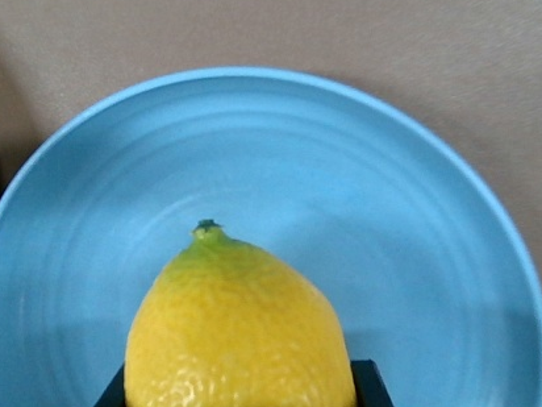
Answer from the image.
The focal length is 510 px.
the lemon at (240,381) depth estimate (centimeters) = 11.7
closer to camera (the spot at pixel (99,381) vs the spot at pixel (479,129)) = spot at pixel (479,129)
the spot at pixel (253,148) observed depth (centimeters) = 17.5
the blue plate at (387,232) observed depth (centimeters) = 17.4
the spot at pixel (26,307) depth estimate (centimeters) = 19.4
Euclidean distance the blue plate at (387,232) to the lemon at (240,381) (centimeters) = 8.0
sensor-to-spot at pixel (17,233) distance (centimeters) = 18.2
